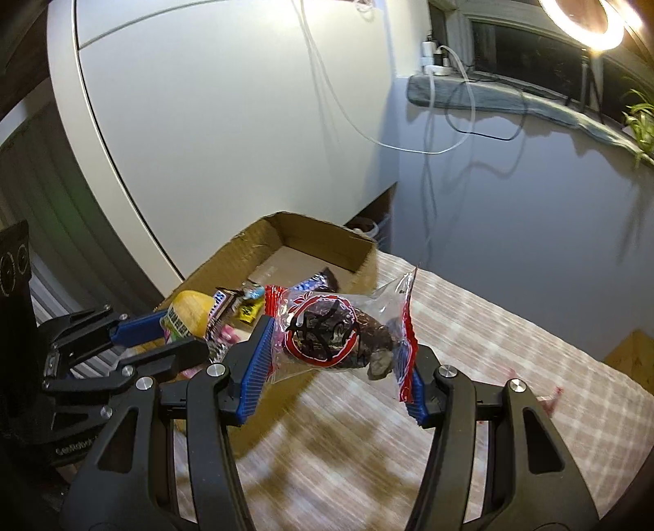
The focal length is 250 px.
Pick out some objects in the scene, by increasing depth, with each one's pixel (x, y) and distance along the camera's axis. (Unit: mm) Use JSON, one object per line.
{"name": "yellow snack bag", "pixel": [187, 315], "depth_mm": 122}
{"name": "yellow snack bag", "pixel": [248, 312], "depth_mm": 277}
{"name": "brown cardboard box", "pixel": [285, 249], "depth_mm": 363}

